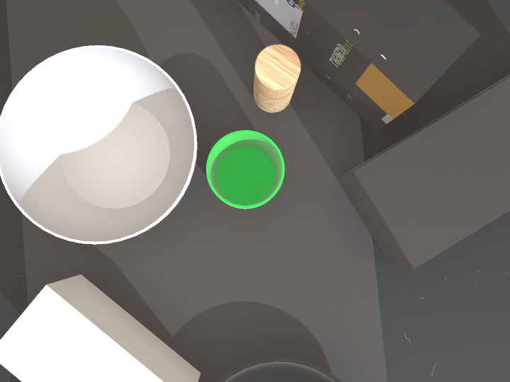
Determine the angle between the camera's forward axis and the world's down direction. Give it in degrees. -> 3°
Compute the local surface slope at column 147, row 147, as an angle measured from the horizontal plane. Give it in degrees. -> 0°
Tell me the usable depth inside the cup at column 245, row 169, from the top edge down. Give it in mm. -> 52 mm
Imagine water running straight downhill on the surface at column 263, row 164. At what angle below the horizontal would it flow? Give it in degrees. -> 0°
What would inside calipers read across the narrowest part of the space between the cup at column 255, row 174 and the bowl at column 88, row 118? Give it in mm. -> 7 mm
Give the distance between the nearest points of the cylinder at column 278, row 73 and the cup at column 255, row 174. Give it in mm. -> 25 mm
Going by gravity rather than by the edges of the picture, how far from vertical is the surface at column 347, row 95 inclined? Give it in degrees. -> 0°
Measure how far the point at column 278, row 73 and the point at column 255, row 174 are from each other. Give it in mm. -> 93 mm
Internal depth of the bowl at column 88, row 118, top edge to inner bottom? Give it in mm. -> 54 mm
